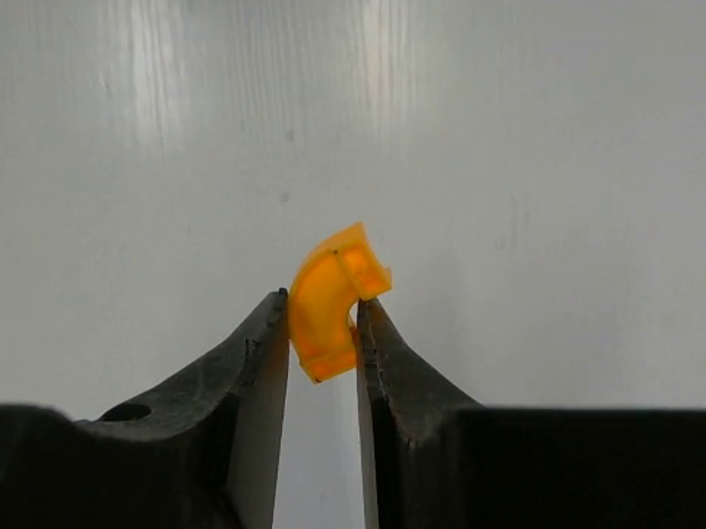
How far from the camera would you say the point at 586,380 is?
288 millimetres

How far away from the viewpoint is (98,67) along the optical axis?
25.5 centimetres

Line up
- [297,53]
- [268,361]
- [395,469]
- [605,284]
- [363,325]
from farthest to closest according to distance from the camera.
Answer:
[605,284]
[297,53]
[363,325]
[268,361]
[395,469]

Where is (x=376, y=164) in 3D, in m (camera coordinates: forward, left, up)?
(0.267, -0.011, 0.047)

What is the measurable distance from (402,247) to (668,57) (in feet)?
0.50

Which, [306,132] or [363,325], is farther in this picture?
[306,132]

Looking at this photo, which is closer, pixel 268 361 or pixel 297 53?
pixel 268 361

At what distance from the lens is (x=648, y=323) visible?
285mm

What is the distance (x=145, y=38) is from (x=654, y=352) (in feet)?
0.94

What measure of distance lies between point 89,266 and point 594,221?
0.24 metres

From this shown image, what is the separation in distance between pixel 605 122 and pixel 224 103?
0.588 ft

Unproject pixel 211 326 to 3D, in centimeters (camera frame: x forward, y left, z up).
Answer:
(27.6, 6.8, -3.0)

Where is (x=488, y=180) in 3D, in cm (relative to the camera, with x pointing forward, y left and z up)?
(27.1, -6.4, 4.0)

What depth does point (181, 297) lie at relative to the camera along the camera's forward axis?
0.896 ft

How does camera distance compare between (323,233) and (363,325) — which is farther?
(323,233)

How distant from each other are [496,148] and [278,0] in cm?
12.1

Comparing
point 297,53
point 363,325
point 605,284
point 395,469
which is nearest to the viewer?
point 395,469

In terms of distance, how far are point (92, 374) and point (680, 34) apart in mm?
323

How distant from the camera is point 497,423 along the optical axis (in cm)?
3.4

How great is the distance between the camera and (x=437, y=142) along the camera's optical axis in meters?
0.27

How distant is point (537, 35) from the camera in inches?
10.29

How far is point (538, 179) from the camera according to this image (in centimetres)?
27.2

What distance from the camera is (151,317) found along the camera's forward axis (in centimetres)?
27.4
